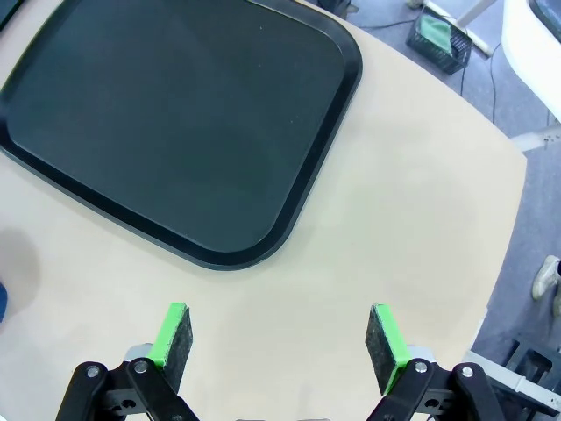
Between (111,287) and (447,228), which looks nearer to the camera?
(111,287)

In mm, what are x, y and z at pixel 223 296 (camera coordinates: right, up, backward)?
(-50, -68, -265)

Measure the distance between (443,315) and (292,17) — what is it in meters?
0.347

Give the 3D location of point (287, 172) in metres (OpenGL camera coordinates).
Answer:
(0.005, 0.039, -0.274)

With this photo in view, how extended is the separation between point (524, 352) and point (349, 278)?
156.1 centimetres

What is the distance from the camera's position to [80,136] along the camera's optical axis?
248mm

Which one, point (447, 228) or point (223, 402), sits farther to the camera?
point (447, 228)

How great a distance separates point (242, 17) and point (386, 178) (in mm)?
216

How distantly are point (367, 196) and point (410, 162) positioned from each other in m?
0.060

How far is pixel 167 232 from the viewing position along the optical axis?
257 millimetres

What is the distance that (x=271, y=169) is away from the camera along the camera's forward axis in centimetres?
27.2

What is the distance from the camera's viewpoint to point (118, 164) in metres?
0.253

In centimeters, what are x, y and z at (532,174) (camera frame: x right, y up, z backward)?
(131.7, 22.3, -127.5)

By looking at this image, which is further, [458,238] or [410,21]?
[410,21]

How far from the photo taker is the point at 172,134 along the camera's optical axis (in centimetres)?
26.1

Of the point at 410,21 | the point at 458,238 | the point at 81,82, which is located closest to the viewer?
the point at 81,82

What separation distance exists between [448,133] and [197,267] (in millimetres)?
287

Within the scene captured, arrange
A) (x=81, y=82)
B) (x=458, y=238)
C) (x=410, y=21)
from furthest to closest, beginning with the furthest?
(x=410, y=21) → (x=458, y=238) → (x=81, y=82)

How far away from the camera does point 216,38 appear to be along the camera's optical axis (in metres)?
0.268

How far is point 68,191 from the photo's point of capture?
9.25 inches

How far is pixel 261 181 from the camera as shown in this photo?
0.270 metres

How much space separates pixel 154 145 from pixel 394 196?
22.5 centimetres

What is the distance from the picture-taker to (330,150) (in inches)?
11.07
